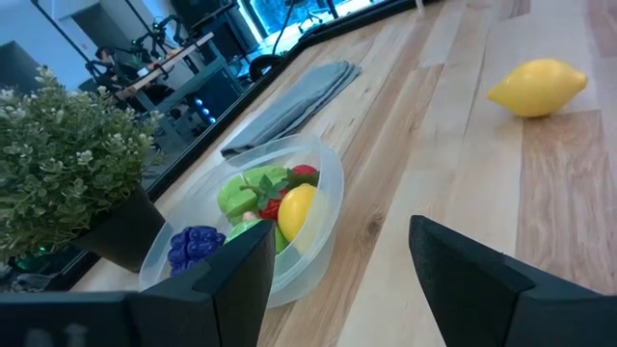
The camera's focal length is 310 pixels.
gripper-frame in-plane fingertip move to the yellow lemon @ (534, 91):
right: 6.3 in / up: 1.4 in
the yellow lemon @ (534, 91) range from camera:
9.3 in
